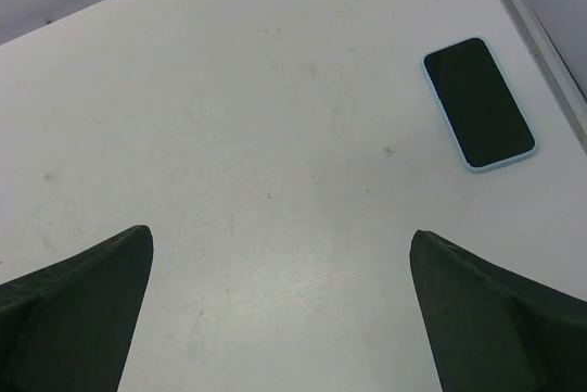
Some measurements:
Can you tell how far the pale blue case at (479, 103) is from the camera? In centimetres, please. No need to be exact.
approximately 46 cm
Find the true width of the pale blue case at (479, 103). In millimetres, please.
approximately 71 mm
